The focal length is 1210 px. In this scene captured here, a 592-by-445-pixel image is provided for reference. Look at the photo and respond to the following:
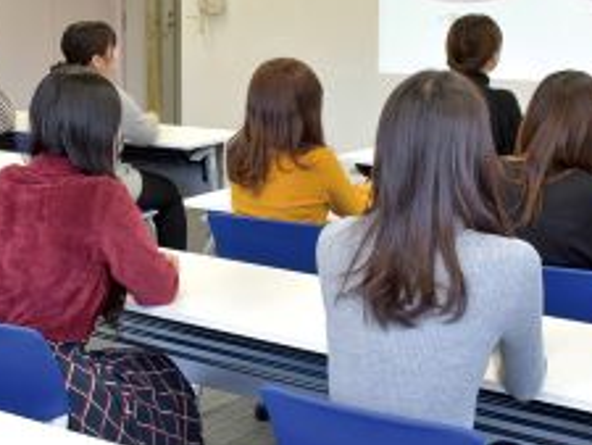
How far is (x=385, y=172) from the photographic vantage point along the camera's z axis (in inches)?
82.5

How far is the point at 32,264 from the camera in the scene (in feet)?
8.80

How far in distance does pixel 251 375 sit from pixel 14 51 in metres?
6.33

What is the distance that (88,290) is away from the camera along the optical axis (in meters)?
2.70

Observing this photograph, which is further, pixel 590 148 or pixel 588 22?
pixel 588 22

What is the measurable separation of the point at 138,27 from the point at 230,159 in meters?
6.04

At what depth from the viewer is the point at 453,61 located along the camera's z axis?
454cm

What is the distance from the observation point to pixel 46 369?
7.65 ft

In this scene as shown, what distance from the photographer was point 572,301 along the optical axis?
113 inches

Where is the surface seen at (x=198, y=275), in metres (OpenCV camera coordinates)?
(-0.25, 0.13, 3.10)

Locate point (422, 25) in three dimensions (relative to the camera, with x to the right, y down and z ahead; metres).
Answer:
(0.73, -1.14, 6.92)

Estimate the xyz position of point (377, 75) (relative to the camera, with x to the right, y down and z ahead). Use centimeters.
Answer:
(48, -87, 712)

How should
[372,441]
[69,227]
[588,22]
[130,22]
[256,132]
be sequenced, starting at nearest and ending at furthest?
[372,441] < [69,227] < [256,132] < [588,22] < [130,22]

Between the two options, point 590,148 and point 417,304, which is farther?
point 590,148

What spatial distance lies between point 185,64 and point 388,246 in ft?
19.6

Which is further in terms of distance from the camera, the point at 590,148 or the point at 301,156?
the point at 301,156

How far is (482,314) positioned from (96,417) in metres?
0.89

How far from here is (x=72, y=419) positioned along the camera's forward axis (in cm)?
249

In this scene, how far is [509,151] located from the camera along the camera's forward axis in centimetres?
477

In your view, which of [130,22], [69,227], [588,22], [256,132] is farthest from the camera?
[130,22]

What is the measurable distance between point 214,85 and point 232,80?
164 mm

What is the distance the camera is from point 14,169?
2.72 meters

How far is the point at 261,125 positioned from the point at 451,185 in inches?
60.1
